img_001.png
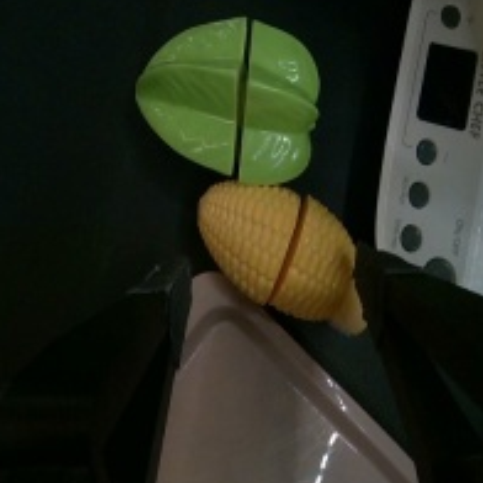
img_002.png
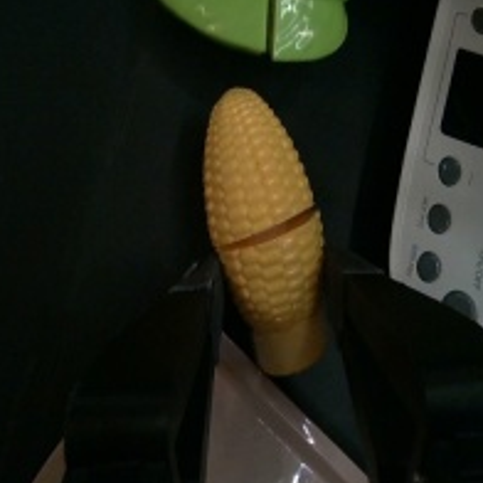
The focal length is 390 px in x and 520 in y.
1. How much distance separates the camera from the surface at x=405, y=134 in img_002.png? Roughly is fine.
about 0.17 m
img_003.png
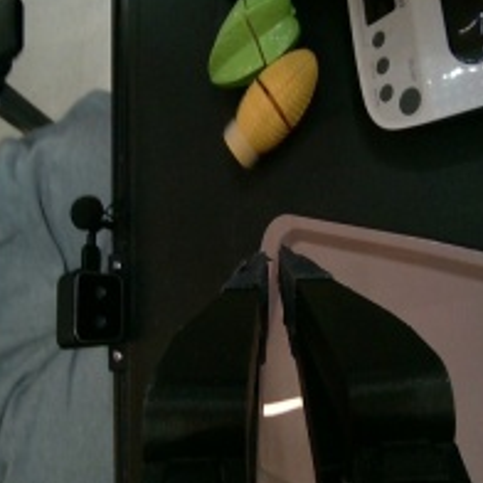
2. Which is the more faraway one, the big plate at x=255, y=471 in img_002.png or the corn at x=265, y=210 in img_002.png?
the big plate
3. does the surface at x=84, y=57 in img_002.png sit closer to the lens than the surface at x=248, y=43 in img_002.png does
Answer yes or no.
no
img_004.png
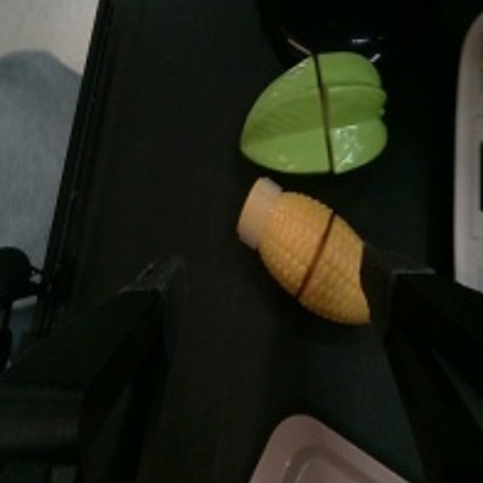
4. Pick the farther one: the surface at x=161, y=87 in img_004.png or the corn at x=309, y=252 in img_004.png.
the surface at x=161, y=87 in img_004.png
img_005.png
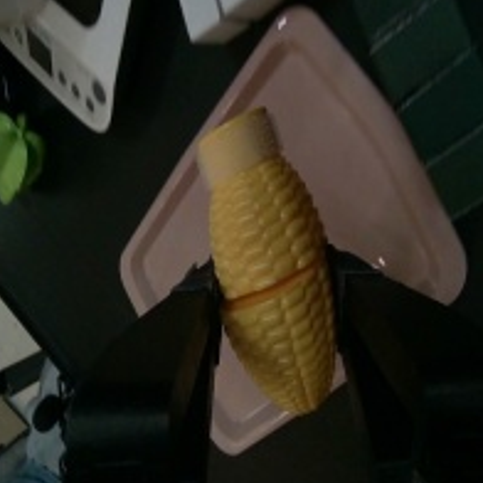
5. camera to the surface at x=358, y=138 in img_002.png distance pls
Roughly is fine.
about 0.17 m
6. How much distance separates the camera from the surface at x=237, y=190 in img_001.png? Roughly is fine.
about 0.16 m
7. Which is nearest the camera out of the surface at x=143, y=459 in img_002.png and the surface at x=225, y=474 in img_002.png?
the surface at x=143, y=459 in img_002.png
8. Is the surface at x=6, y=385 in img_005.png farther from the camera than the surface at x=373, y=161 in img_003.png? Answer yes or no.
yes
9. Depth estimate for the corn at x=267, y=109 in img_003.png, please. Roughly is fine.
about 0.27 m
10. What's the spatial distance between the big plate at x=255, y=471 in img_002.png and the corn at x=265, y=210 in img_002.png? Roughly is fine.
about 0.09 m
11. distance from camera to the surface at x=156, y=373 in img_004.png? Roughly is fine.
about 0.12 m
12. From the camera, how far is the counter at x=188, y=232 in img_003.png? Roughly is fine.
about 0.32 m
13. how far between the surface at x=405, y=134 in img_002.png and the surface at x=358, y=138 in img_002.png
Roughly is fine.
about 0.02 m
